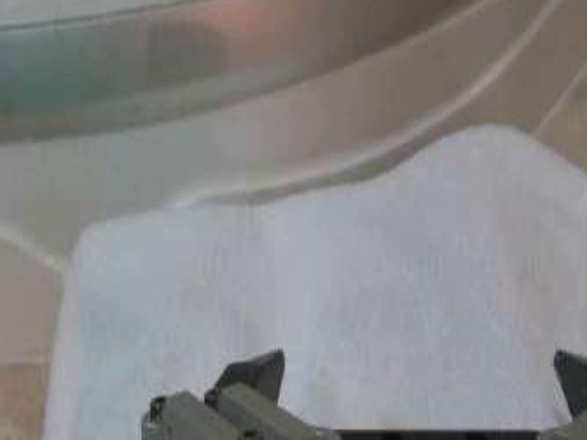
Distance, pixel (88, 84) to pixel (170, 240) (mm)?
Approximately 96 millimetres
I'm trying to figure out how much farther back pixel (6, 327) is than pixel (269, 231). Any idea (mm)?
Approximately 84 millimetres
Which one's further back, pixel (88, 84) or pixel (276, 301)?
Pixel (88, 84)
